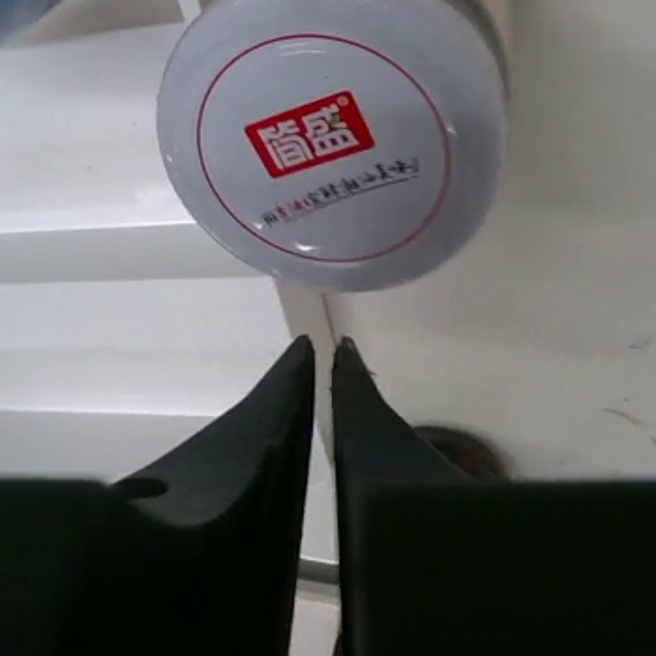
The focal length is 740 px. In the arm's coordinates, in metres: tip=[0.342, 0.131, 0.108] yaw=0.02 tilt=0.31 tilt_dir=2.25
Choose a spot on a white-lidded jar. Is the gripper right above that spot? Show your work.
White-lidded jar: pixel (336, 94)
Spot straight below the gripper: (396, 136)
Offset right in the image ≈ 0.003 m
Offset up in the image ≈ 0.054 m
Image right, in the arm's axes = (cos(yaw), sin(yaw)) = (cos(0.02), sin(0.02)) = (1.000, 0.020)
Image up, in the arm's axes = (-sin(yaw), cos(yaw)) = (-0.020, 1.000)
Move = offset right · image right + offset up · image up = 0.003 · (1.000, 0.020) + 0.054 · (-0.020, 1.000) = (0.002, 0.054) m
Target = tip + move = (0.342, 0.131) + (0.002, 0.054) = (0.344, 0.185) m
Length of the move = √(0.002² + 0.054²) = 0.054 m
Lined up (within 0.02 m)? 0.054 ≥ 0.02, so no
